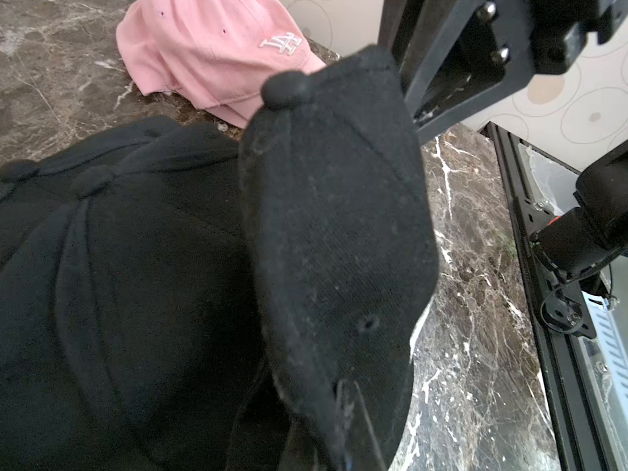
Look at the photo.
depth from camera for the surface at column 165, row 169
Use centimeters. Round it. 16
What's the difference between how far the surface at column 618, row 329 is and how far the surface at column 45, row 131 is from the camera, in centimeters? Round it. 10
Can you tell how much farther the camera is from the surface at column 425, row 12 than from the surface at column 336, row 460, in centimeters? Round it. 5
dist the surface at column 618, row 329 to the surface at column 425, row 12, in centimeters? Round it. 46
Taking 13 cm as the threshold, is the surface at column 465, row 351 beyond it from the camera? yep
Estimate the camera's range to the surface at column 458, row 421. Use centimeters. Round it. 24
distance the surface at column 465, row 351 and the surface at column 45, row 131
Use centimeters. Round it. 41
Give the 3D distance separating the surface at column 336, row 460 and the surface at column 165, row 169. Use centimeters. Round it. 15
